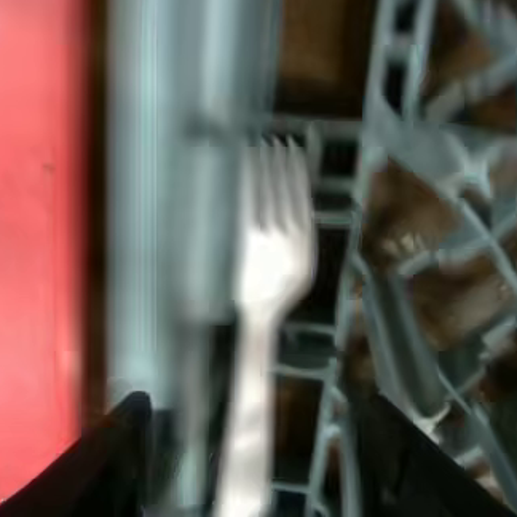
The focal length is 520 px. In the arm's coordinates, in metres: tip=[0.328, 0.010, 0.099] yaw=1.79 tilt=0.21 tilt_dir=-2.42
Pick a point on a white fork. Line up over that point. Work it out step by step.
White fork: at (268, 288)
Spot straight below the gripper: (275, 302)
Offset right in the image ≈ -0.002 m
Offset up in the image ≈ 0.005 m
Image right, in the arm's axes = (cos(yaw), sin(yaw)) = (cos(1.79), sin(1.79)) = (-0.217, 0.976)
Image up, in the arm's axes = (-sin(yaw), cos(yaw)) = (-0.976, -0.217)
Move = offset right · image right + offset up · image up = -0.002 · (-0.217, 0.976) + 0.005 · (-0.976, -0.217) = (-0.004, -0.003) m
Target = tip + move = (0.328, 0.010) + (-0.004, -0.003) = (0.324, 0.007) m
Length of the move = √((-0.004)² + (-0.003)²) = 0.005 m
Lined up already (within 0.02 m)? 0.005 < 0.02, so yes
